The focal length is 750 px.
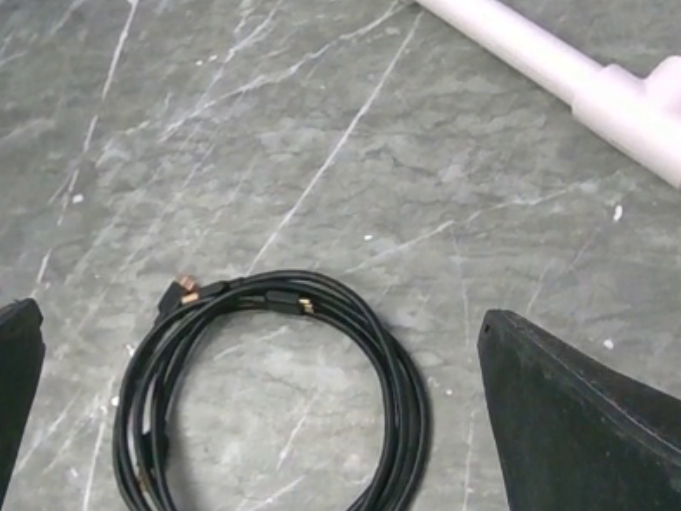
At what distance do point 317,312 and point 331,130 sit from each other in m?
0.114

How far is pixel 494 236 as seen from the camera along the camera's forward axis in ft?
1.319

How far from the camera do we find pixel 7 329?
0.128 m

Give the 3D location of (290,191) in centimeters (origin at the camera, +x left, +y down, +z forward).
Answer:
(3.1, -3.8, 44.4)

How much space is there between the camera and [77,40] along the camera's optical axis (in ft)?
1.762

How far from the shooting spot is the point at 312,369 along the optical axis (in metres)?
0.403

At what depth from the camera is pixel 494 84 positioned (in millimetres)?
432

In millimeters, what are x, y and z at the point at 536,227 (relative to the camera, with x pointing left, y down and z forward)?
(-100, -15, 397)

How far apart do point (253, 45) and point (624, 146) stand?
0.789 ft

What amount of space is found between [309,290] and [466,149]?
0.118m

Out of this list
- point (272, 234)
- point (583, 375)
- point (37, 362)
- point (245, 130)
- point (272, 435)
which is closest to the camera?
point (583, 375)

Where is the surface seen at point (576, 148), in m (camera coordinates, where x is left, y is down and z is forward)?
(-0.124, -0.057, 0.406)

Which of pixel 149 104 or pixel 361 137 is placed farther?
pixel 149 104

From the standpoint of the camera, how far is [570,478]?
104mm

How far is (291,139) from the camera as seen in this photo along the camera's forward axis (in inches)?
17.95

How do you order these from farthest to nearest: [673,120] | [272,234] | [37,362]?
[272,234], [673,120], [37,362]

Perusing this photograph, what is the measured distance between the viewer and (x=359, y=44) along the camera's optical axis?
1.531ft

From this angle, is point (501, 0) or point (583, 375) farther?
point (501, 0)

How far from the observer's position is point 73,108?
0.515 metres

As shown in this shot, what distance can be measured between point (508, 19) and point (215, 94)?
189mm

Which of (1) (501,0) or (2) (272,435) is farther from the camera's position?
(1) (501,0)

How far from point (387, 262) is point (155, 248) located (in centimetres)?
14.6

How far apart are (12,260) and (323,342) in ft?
0.742
